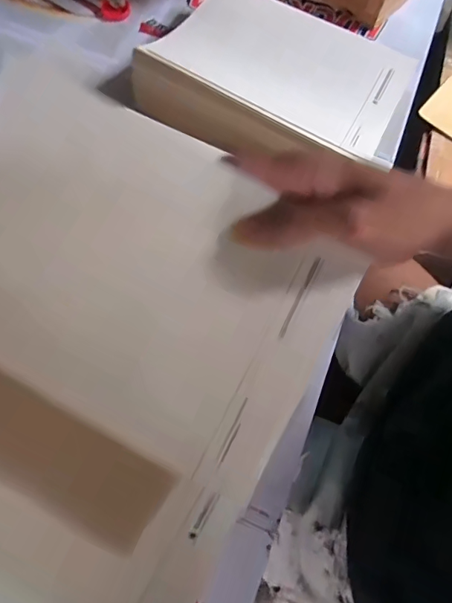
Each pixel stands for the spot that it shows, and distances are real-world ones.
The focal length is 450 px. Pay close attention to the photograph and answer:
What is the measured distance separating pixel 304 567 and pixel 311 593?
0.03m

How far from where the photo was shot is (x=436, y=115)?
3.850 feet

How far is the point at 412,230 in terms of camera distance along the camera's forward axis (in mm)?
219

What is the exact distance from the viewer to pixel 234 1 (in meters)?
0.44

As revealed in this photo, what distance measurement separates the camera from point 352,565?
17.22 inches

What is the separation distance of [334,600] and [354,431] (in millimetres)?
151

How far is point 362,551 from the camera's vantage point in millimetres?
437

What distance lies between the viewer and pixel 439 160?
1.15m

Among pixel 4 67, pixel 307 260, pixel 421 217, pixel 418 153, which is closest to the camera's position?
pixel 421 217

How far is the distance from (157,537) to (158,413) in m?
0.09

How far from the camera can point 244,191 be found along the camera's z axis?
24.2cm

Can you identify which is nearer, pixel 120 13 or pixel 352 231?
pixel 352 231

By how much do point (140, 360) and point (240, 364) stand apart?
0.06 metres

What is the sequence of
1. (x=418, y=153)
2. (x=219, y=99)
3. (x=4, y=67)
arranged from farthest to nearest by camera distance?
(x=418, y=153) > (x=4, y=67) > (x=219, y=99)

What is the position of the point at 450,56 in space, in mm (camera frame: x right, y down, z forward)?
(715, -775, 1266)

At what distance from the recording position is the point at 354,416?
484 mm

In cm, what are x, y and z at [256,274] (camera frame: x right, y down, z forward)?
(1.8, -1.7, 26.0)

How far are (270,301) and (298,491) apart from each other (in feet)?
0.97

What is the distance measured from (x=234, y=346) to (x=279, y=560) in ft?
1.10

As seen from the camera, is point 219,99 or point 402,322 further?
point 402,322

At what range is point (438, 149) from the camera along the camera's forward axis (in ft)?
3.74

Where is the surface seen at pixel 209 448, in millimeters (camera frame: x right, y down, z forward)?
(-8, 75, 254)
